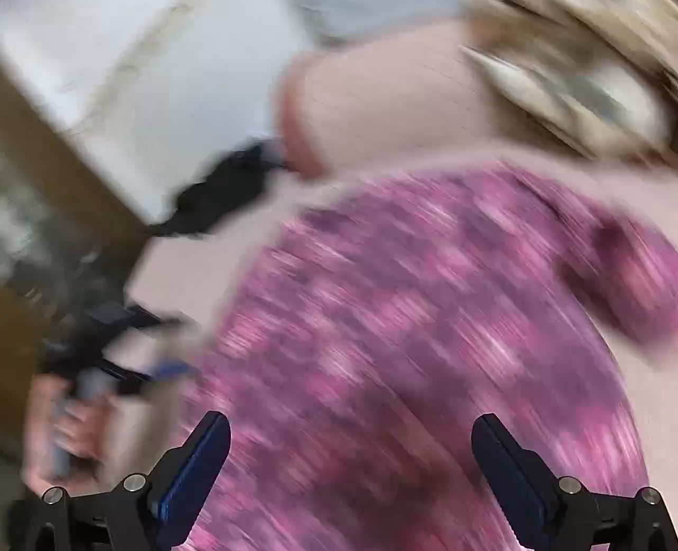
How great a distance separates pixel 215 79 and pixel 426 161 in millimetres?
743

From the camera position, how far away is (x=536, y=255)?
267mm

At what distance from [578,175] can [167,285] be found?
0.752m

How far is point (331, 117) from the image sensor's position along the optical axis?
60.0 cm

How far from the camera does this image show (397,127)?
1.827 feet

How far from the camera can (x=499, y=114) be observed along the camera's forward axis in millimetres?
468

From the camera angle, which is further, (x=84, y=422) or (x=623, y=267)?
(x=84, y=422)

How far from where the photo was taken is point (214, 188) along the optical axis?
69.4 centimetres

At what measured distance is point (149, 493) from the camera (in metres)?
0.062

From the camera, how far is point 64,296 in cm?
94.5

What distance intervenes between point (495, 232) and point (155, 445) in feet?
1.555

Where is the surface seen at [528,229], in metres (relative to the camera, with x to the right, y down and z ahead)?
(0.182, -0.051, 0.285)

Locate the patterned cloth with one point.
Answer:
(595, 63)

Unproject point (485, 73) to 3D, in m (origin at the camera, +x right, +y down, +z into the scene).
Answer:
(0.229, -0.338, 0.431)

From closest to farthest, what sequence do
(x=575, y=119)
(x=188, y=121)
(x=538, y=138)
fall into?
(x=575, y=119) < (x=538, y=138) < (x=188, y=121)

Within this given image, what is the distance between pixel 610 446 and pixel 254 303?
0.404 m

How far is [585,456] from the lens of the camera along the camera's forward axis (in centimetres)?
14.2

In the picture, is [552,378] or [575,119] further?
[575,119]
